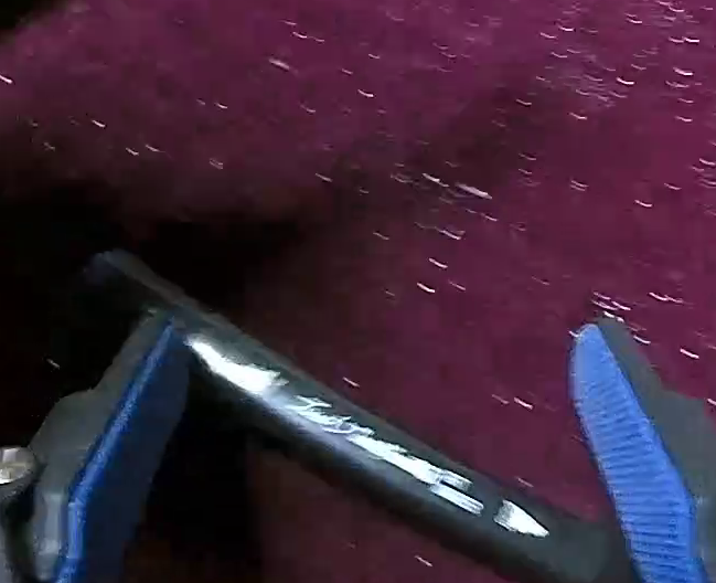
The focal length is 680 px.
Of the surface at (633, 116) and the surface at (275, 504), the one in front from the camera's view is the surface at (275, 504).
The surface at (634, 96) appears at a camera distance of 17.0 centimeters.
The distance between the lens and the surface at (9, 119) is 16.5 centimeters.
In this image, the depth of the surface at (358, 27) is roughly 17.9 centimeters.
